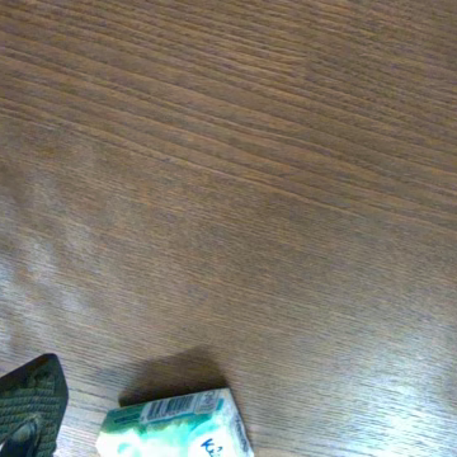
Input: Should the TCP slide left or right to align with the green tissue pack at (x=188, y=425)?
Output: Left, no doubt.
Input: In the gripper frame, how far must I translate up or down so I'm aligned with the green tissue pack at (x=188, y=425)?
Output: You'd move 0.111 m down.
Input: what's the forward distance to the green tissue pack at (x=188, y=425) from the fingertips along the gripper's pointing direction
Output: Roughly 0.074 m ahead of the tips.
